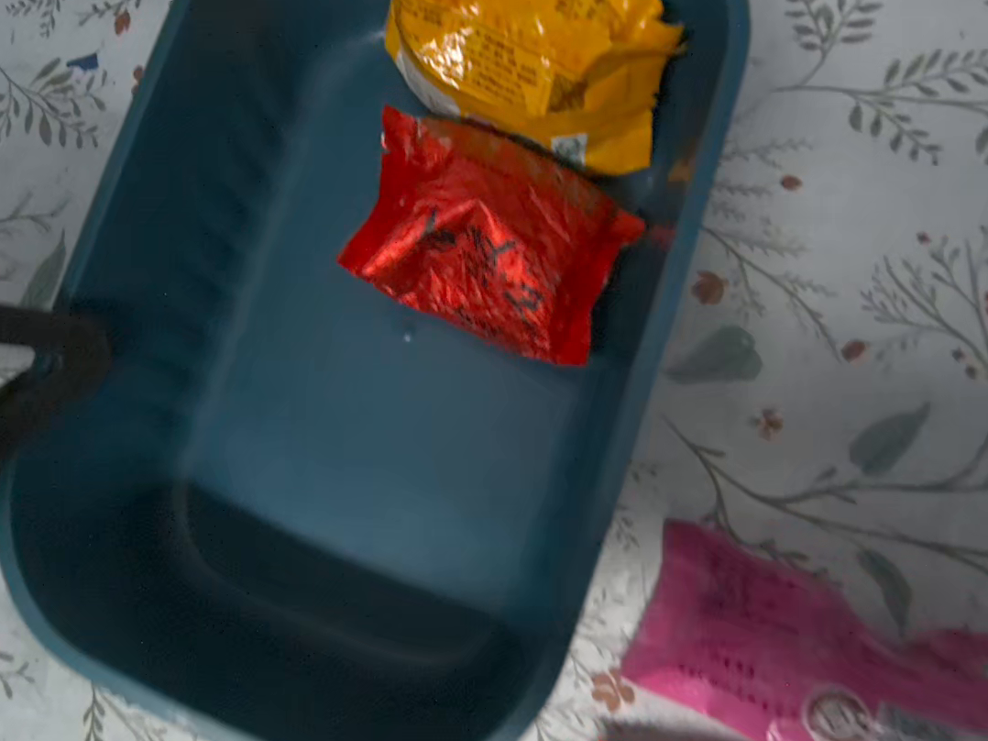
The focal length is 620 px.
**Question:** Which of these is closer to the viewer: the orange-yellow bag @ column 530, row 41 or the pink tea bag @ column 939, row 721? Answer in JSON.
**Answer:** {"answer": "pink tea bag"}

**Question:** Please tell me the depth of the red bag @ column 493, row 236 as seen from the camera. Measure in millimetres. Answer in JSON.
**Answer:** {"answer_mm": 186}

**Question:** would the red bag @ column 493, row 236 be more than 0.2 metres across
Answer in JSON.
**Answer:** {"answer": false}

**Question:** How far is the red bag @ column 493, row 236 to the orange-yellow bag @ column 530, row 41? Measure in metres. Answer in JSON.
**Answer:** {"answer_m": 0.058}

